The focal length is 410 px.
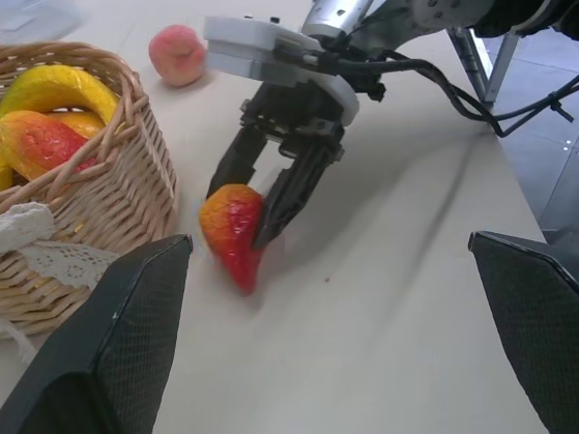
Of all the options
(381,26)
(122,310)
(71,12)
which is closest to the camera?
(122,310)

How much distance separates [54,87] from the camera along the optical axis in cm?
29.7

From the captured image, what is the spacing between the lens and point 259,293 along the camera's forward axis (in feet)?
0.892

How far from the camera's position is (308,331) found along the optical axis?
25.2cm

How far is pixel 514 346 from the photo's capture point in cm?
8.5

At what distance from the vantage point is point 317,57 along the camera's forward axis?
225 millimetres

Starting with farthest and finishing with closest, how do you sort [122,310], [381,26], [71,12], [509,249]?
1. [71,12]
2. [381,26]
3. [509,249]
4. [122,310]

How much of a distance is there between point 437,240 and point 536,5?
0.587ft

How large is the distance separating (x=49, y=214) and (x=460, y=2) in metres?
0.281

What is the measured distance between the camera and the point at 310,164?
262mm

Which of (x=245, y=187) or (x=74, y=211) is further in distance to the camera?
(x=245, y=187)

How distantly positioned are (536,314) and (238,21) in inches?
7.26

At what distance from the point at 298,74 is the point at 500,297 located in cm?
18.3

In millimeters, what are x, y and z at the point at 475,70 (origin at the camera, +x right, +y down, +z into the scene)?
(184, -145, 403)

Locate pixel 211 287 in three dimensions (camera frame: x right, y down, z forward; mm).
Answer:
(-53, 48, 278)

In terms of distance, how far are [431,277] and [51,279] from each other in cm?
23.3

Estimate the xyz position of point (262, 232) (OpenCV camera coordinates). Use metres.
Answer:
(-0.017, 0.010, 0.261)

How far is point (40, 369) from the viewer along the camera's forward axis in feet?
0.184

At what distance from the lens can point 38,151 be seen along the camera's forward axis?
10.03 inches

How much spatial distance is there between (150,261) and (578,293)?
0.244ft

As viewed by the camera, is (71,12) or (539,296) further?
(71,12)

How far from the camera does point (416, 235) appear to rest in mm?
294
